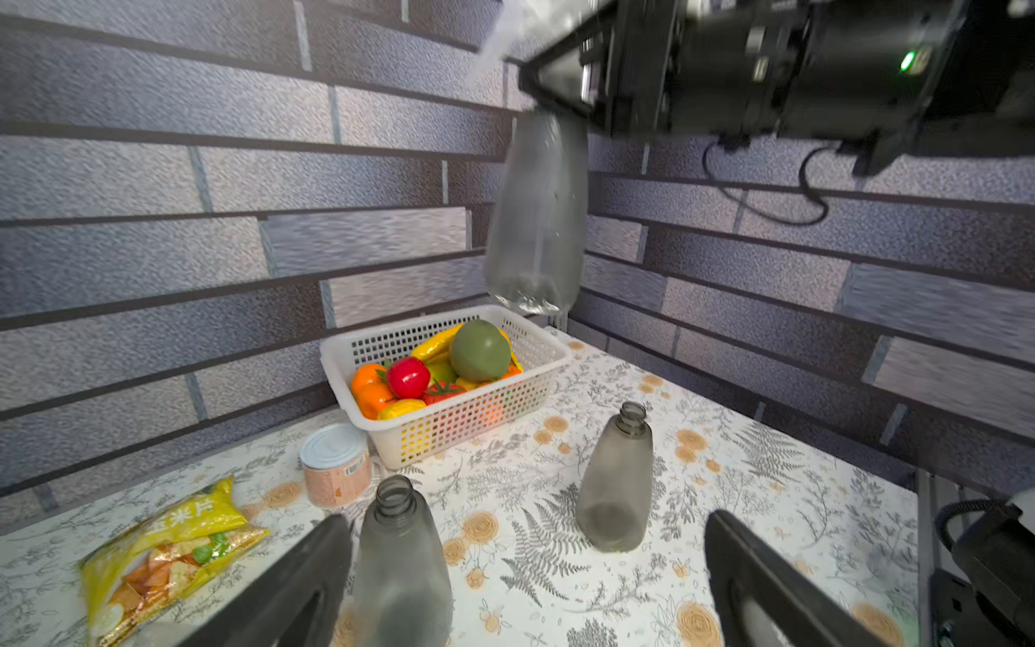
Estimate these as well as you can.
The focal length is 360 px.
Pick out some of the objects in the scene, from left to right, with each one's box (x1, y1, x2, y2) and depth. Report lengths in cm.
yellow snack bag: [80, 477, 268, 647], 32.8 cm
pink tin can: [299, 423, 371, 508], 42.4 cm
white plastic basket: [321, 305, 573, 470], 45.5 cm
orange fruit: [350, 363, 385, 394], 57.6 cm
orange fruit: [355, 382, 396, 419], 53.6 cm
red tomato: [385, 357, 430, 400], 51.7 cm
yellow banana: [411, 325, 463, 362], 62.1 cm
red tomato: [423, 382, 467, 406], 54.5 cm
green round fruit: [426, 359, 458, 386], 60.3 cm
green round fruit: [450, 319, 510, 383], 55.0 cm

